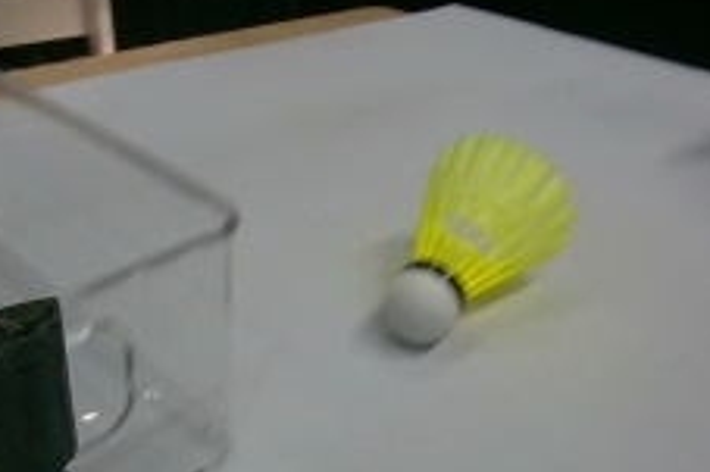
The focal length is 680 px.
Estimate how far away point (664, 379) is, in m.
0.25
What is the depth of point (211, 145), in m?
0.36
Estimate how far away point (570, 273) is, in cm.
30.0
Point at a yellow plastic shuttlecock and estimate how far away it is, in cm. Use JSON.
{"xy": [498, 214], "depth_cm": 25.6}
